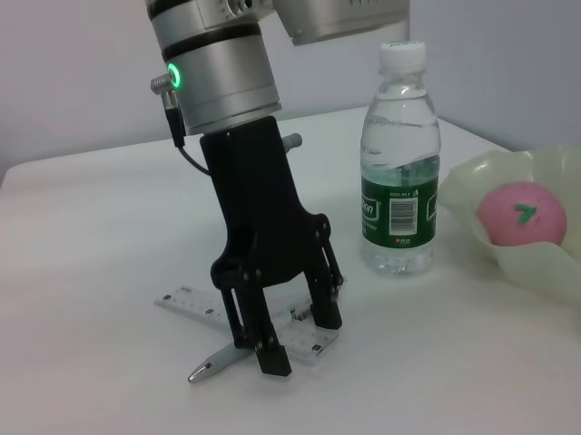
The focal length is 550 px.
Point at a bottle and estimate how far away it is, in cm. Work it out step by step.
Location: (400, 140)
Edges: (400, 43), (400, 274)
Size in the image = 274 - 43 = 231 px
True size ≈ 17.5 cm
Depth = focal length · true size / size in the image = 550 · 17.5 / 231 = 41.7 cm
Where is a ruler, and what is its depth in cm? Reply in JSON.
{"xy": [305, 342], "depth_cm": 37.3}
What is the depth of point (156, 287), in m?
0.453
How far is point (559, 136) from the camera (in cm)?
60.5
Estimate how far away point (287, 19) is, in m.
0.279
